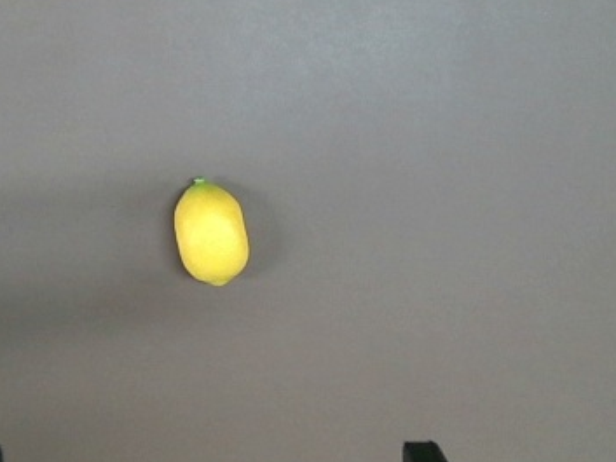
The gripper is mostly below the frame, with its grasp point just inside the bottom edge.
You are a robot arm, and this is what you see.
Query: How far forward until the jaws are level with the lemon near <213, 243>, in centimeters? Tell me briefly.
Result: Roughly 38.8 cm ahead of the tips.
Query: Is the pointing axis of your fingers within 0.9 cm of the lemon near <213, 243>? Write 1 for yes and 0 for no.
Result: 0
